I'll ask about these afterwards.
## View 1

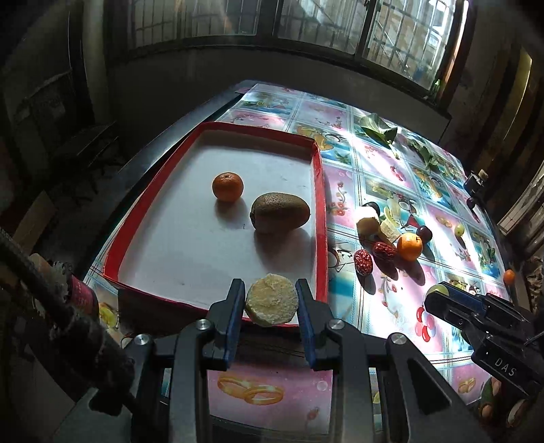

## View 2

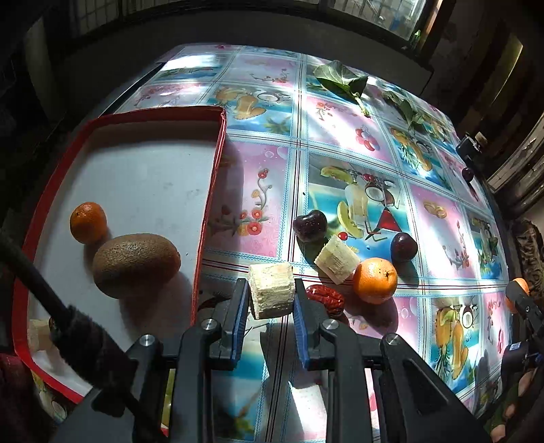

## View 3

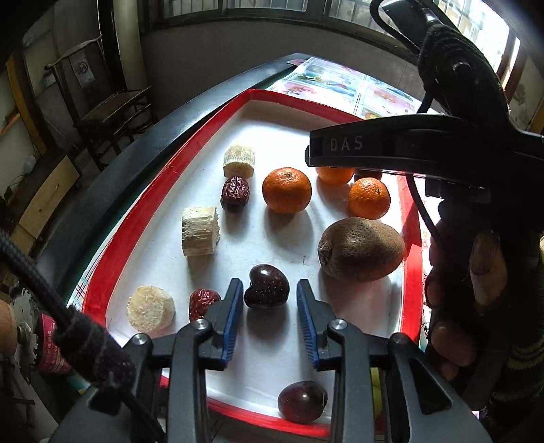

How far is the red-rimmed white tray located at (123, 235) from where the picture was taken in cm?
11.6
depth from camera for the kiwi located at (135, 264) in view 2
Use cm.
10.2
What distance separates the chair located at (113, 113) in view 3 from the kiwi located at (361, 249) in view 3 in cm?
123.9
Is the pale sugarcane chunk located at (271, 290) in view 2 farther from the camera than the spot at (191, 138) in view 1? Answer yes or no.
no
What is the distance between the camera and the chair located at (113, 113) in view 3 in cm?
73.1
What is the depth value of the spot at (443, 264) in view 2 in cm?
18.0
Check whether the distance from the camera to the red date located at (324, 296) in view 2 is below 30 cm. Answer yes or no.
yes
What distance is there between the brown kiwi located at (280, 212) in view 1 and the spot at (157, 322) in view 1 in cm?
15.3
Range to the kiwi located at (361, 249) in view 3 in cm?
10.6
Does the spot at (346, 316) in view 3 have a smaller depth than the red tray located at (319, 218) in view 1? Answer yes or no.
yes
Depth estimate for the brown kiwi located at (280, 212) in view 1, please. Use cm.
19.6
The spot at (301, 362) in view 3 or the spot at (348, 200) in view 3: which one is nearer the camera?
spot at (301, 362) in view 3
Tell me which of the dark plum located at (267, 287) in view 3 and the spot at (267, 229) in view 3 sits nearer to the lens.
dark plum located at (267, 287) in view 3
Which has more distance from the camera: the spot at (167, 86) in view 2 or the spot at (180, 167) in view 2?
spot at (167, 86) in view 2
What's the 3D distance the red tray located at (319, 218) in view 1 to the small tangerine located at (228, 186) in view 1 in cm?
10.6
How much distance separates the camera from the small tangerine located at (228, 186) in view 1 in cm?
22.5
